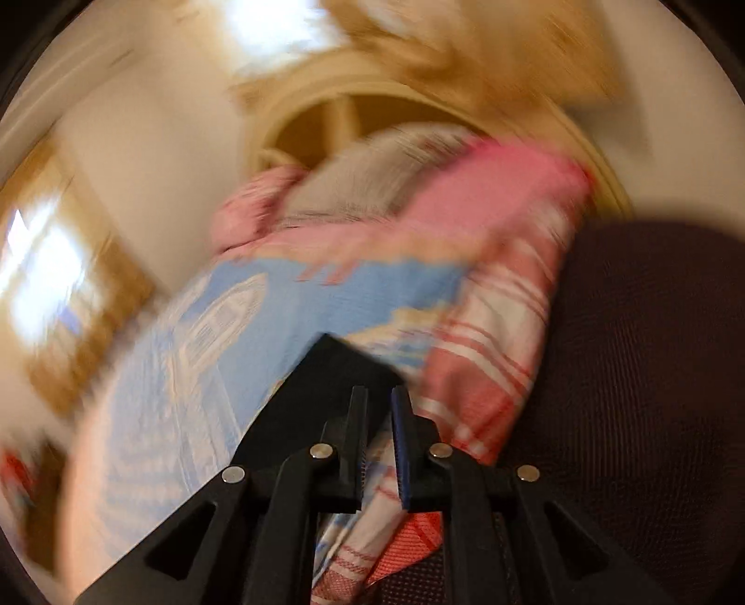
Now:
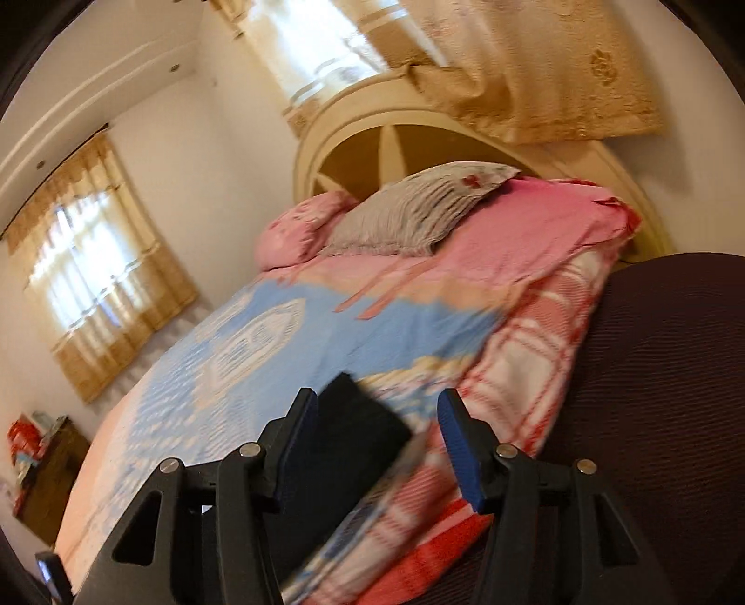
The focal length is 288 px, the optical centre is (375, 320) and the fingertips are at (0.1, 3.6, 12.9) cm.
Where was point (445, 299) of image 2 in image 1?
[413, 255]
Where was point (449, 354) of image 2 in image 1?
[426, 305]
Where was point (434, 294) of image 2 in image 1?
[401, 252]
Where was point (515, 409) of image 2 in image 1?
[501, 350]
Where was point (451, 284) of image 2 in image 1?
[417, 242]
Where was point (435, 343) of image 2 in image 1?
[410, 297]
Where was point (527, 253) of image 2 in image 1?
[490, 207]
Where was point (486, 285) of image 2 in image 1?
[454, 239]
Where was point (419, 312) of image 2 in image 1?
[388, 271]
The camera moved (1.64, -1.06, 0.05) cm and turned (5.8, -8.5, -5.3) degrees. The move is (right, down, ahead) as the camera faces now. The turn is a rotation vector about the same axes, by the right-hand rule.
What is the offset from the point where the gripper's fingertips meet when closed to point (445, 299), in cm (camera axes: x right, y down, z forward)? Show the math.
Match in image 1: (413, 255)
Lens distortion: small
Corrected for the turn = (413, 255) rotated by (-5.8, 8.5, 5.3) degrees = (461, 289)
Parallax in x = 461 - 445 = 16 px
Pixels from centre = 461 - 375 = 86 px
Depth = (focal length · move right - pixels from centre · move ahead) / parallax = (288 · 1.64 - 86 · 0.05) / 16 = (472.32 - 4.3) / 16 = 468.02 / 16 = 29.3 cm
Right of the camera = (x - centre x) · depth / focal length = (445 - 375) · 29.3 / 288 = 7.1 cm
Down from the camera = (y - centre y) · depth / focal length = (299 - 320) · 29.3 / 288 = -2.1 cm
From the fingertips = (right, down, depth) - fingertips = (7.1, -2.1, 29.3) - (0.1, 3.6, 12.9) = (7.0, -5.7, 16.4) cm
Between the fingers? no
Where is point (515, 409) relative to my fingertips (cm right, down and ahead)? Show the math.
Match in image 1: (501, 350)
Lens distortion: too large to triangulate
Estimated depth ≈ 15.9 cm
Right of the camera ≈ 8.8 cm
Down from the camera ≈ 5.6 cm
From the fingertips = (right, down, depth) - fingertips = (8.8, 5.6, 15.9) - (0.1, 3.6, 12.9) = (8.7, 2.0, 3.0) cm
Between the fingers? no
